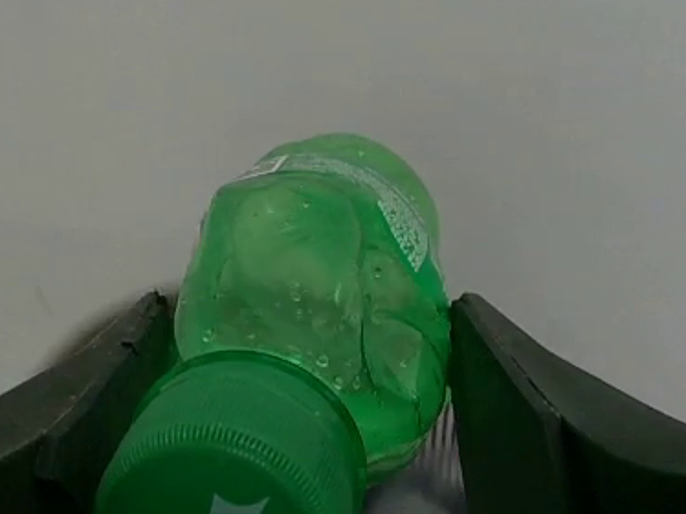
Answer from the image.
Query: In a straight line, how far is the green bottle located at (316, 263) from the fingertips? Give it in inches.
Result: Approximately 1.4 inches.
